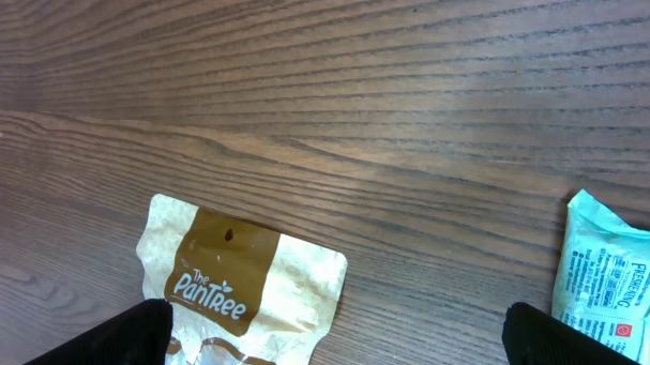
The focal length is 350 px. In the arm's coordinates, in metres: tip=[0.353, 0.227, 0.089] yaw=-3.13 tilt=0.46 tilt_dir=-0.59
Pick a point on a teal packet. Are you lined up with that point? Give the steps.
Teal packet: at (619, 283)
Going straight down, the gripper lands at: (409, 228)
Error right in the image ≈ 0.084 m
Error up in the image ≈ -0.005 m
Image right, in the arm's axes = (cos(yaw), sin(yaw)) = (cos(-3.13), sin(-3.13)) = (-1.000, -0.012)
Image up, in the arm's axes = (-sin(yaw), cos(yaw)) = (0.012, -1.000)
Move = error right × image right + error up × image up = 0.084 × (-1.000, -0.012) + (-0.005) × (0.012, -1.000) = (-0.084, 0.004) m
New position = tip + move = (0.353, 0.227) + (-0.084, 0.004) = (0.269, 0.231) m
Distance to move = √((-0.084)² + 0.004²) = 0.084 m
Lined up (within 0.02 m)? 0.084 ≥ 0.02, so no
